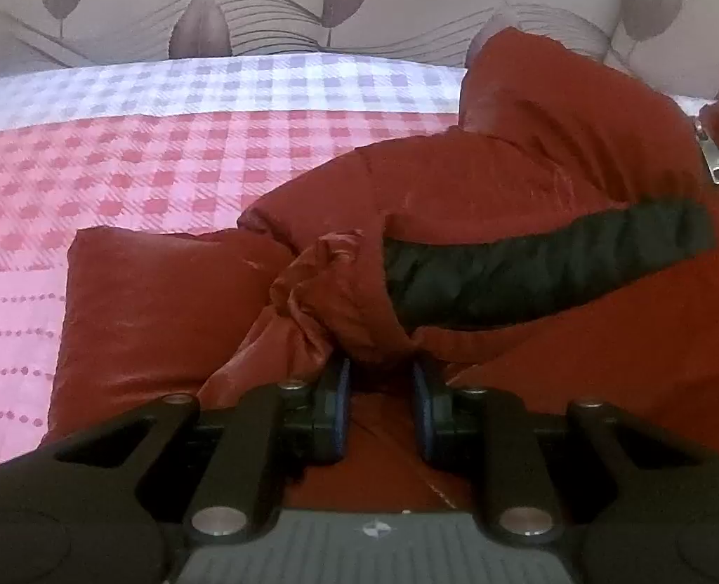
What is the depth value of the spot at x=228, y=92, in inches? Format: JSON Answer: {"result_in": 13.6}
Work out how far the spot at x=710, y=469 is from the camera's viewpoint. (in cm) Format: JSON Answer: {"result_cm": 6.6}
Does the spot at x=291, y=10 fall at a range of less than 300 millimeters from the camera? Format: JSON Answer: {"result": false}
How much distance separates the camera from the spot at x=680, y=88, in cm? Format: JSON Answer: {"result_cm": 38.5}
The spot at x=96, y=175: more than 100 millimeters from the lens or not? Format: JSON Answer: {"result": true}
